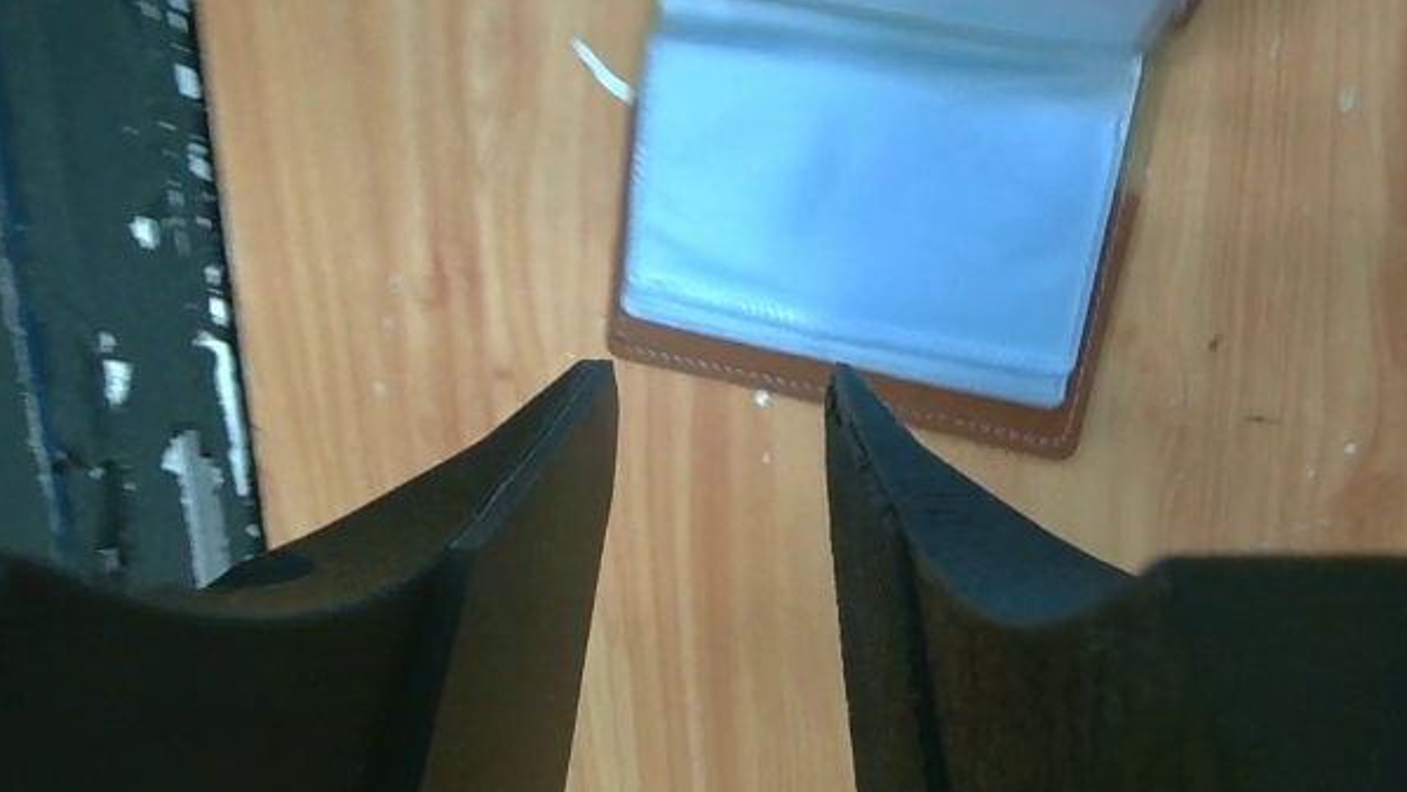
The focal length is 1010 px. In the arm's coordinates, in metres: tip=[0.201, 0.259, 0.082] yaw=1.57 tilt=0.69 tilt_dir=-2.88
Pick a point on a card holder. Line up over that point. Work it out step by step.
Card holder: at (917, 17)
Going straight down, the gripper lands at: (790, 285)
Gap right in the image: about 0.025 m
Gap up in the image: about 0.054 m
Image right, in the arm's axes = (cos(yaw), sin(yaw)) = (cos(1.57), sin(1.57)) = (0.001, 1.000)
Image up, in the arm's axes = (-sin(yaw), cos(yaw)) = (-1.000, 0.001)
Move = gap right * image right + gap up * image up = 0.025 * (0.001, 1.000) + 0.054 * (-1.000, 0.001) = (-0.054, 0.025) m
New position = tip + move = (0.201, 0.259) + (-0.054, 0.025) = (0.147, 0.284) m
Length of the move = sqrt((-0.054)^2 + 0.025^2) = 0.060 m
Already lined up (within 0.02 m)? 0.060 >= 0.02, so no
